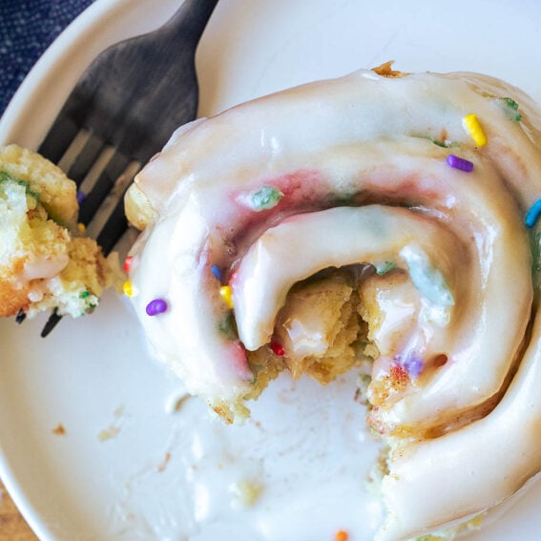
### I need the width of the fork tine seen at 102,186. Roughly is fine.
4 mm.

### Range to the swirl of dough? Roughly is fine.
314 mm.

